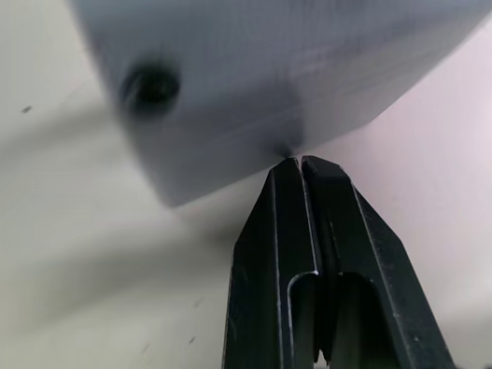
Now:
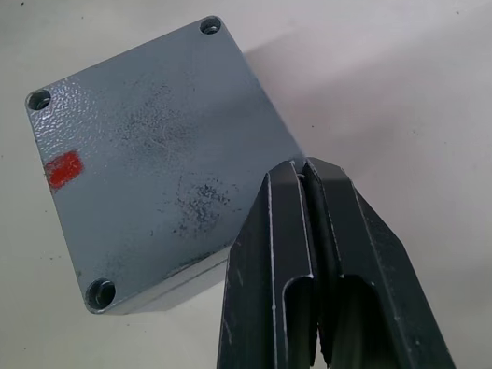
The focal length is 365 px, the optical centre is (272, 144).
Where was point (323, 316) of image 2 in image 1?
on the gripper
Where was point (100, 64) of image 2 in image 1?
out of view
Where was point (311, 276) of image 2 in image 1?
on the gripper
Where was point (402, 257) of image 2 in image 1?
on the gripper
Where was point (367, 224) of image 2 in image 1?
on the gripper
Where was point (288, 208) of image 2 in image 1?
on the gripper
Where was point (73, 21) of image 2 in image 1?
out of view
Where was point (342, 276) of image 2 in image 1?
on the gripper
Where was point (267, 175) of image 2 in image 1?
on the gripper
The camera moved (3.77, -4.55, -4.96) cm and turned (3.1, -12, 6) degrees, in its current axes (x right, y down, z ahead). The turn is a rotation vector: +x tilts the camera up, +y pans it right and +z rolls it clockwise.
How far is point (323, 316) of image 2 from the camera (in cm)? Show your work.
In image 1: it moves with the camera, so can't triangulate
Depth ≈ 6.4 cm
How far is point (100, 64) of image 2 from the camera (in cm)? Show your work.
In image 1: out of view, so can't triangulate
Depth ≈ 12.0 cm
